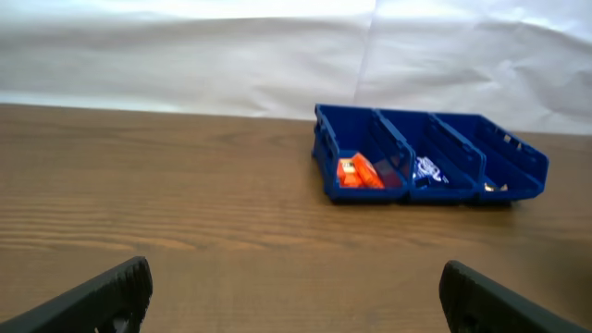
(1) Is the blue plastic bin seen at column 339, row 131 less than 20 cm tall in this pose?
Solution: yes
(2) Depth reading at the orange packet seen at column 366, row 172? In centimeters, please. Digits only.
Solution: 42.2
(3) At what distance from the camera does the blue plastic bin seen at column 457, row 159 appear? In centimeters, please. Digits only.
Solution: 42.6
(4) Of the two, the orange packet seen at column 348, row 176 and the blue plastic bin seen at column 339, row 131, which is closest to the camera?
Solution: orange packet
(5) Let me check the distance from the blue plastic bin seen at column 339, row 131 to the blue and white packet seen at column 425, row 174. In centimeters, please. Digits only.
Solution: 15.2
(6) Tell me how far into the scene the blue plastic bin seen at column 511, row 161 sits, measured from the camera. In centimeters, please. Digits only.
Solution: 44.4
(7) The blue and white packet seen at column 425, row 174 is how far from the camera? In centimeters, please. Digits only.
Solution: 41.2
